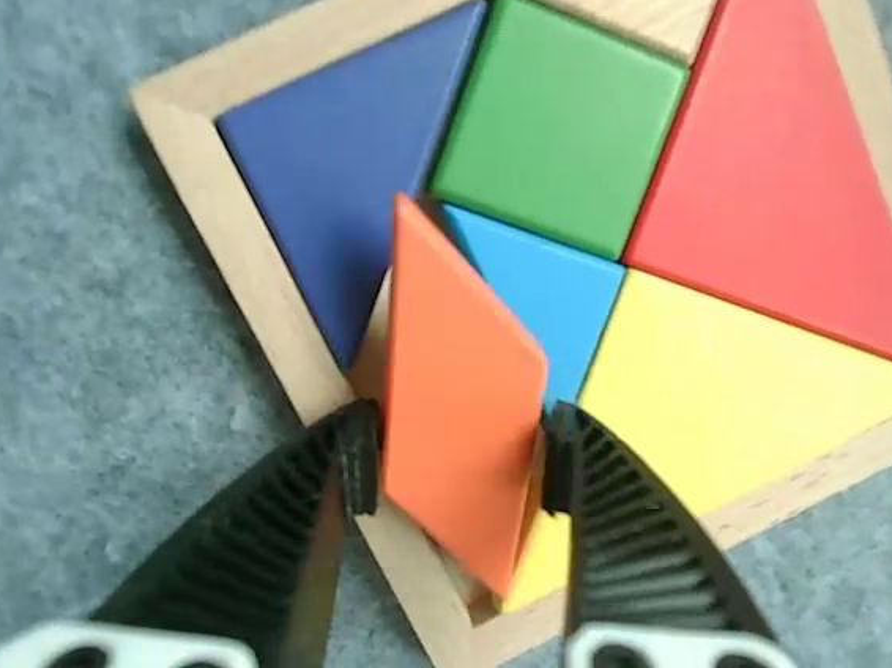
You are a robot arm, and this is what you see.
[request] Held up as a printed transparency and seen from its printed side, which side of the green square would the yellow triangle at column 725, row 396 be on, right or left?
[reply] right
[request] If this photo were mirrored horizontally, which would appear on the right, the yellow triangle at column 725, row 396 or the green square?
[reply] the green square
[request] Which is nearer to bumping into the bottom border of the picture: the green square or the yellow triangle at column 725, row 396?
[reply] the yellow triangle
